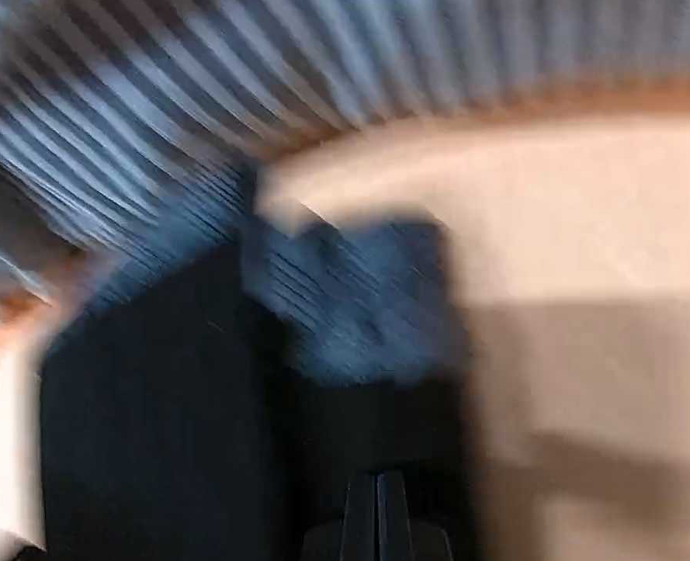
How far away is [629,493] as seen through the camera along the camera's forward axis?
0.119 m

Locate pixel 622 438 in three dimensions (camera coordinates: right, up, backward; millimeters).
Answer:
(88, -47, -126)

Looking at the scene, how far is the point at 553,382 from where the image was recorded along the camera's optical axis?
0.141 meters

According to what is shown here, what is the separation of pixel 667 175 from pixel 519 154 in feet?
0.181

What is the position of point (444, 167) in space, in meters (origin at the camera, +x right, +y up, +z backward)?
(0.036, 0.043, -0.174)

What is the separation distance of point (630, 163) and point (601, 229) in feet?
0.094

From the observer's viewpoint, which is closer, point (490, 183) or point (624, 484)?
point (624, 484)

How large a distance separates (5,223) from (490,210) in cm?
24.1

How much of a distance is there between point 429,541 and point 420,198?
0.126 m

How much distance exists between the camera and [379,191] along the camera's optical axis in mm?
185

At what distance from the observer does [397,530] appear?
0.083m

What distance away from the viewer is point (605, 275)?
0.142 metres

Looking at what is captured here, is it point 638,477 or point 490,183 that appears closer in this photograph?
point 638,477

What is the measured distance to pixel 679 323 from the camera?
126 millimetres

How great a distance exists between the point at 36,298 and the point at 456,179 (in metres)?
0.282

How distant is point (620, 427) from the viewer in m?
0.127

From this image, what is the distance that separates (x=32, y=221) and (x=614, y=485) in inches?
11.57

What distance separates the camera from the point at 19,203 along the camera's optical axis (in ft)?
0.680

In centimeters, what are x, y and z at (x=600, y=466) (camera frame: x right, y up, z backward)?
(8.1, -5.6, -12.6)

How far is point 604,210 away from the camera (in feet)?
0.481
